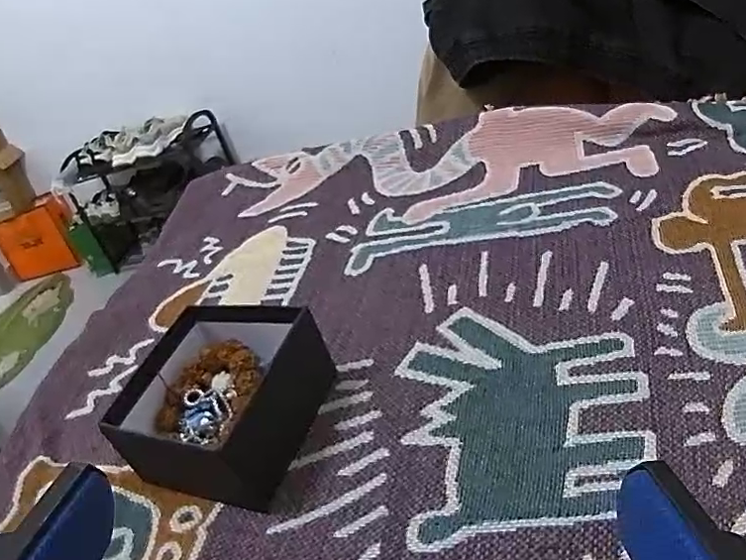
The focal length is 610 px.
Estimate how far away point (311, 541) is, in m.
0.311
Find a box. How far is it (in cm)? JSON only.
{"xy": [241, 473], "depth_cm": 31.7}
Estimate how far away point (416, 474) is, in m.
0.326
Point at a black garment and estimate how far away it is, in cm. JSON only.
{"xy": [664, 12], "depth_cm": 62.5}
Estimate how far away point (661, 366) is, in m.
0.330
